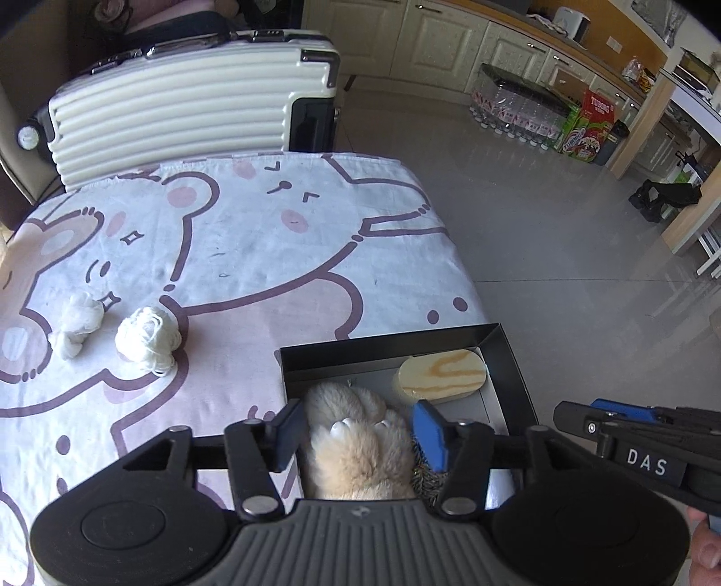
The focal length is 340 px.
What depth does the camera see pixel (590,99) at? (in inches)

Around 36.9 in.

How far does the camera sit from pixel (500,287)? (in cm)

It's about 65.7 cm away.

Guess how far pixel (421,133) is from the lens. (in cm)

It's roughly 96.8 cm from the lens.

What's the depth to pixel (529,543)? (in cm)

Roughly 4.6 cm.

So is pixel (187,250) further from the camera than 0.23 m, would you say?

Yes.

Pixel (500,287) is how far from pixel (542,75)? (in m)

Somewhere around 1.281 m.

